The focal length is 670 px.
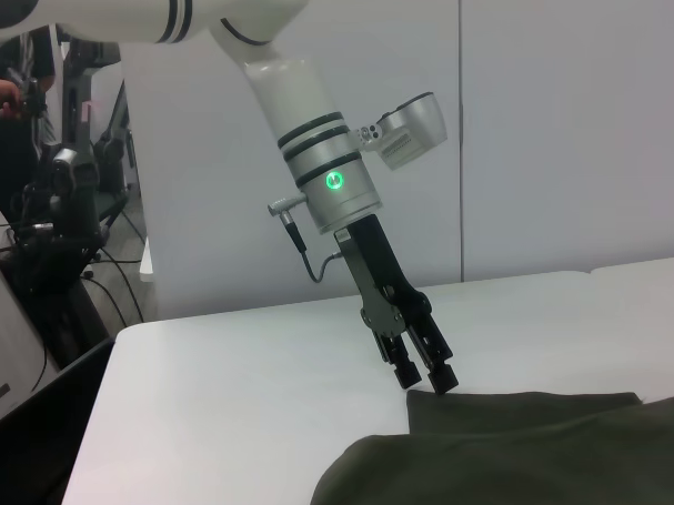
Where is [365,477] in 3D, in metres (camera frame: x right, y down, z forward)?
(0.020, 0.156, 0.468)

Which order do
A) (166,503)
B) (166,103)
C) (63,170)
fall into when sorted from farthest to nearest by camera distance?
(63,170) → (166,103) → (166,503)

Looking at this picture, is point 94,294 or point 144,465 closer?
point 144,465

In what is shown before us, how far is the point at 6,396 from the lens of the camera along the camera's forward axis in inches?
66.13

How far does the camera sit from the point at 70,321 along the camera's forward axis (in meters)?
1.75

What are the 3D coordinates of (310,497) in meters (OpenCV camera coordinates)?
(-0.018, 0.170, 0.468)

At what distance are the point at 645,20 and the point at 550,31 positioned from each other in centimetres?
12.5

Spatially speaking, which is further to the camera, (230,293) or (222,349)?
(230,293)

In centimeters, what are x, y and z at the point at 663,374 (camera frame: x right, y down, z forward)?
(29.0, 10.9, 60.4)

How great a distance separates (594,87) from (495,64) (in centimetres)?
13.6

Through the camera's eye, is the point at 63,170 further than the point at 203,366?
Yes

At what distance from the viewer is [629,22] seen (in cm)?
84.0

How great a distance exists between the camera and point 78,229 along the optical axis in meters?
1.52

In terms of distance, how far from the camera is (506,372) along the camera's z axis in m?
0.63

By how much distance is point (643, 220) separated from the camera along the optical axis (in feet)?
3.05

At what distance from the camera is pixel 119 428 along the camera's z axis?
1.900 ft

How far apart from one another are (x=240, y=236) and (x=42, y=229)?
87.2 cm

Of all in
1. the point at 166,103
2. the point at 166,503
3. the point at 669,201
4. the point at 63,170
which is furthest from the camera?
the point at 63,170

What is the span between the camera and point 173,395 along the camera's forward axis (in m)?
0.63

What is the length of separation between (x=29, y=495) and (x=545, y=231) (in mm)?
686

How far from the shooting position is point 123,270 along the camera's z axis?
1938 mm

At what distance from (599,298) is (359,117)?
35.9 centimetres

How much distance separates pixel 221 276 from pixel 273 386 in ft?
0.86
